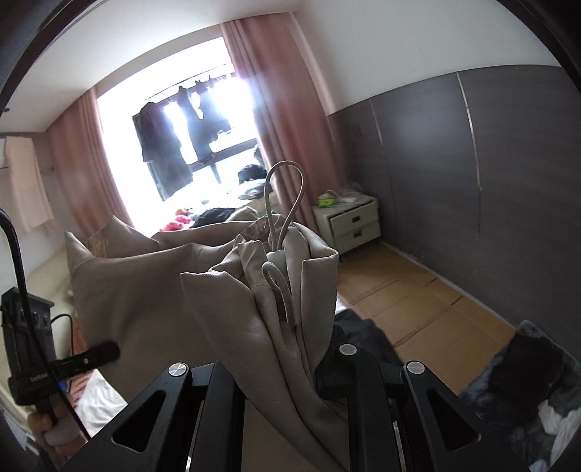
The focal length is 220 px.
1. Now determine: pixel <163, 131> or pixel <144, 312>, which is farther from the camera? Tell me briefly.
My answer is pixel <163, 131>.
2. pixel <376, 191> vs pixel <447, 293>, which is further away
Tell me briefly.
I'd go with pixel <376, 191>.
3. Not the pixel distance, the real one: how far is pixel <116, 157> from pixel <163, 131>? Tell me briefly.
My estimate is 0.6 metres.
